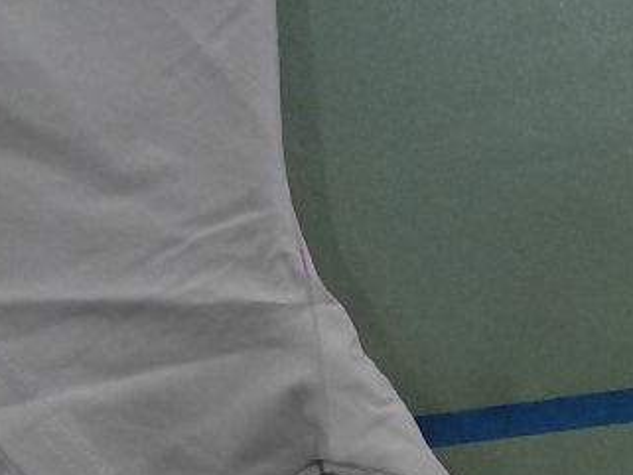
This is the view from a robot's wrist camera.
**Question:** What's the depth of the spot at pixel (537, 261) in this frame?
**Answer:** 26.2cm

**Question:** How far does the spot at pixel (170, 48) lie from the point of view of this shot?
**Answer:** 29.0cm

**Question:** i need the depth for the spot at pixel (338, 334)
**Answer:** 26.3cm

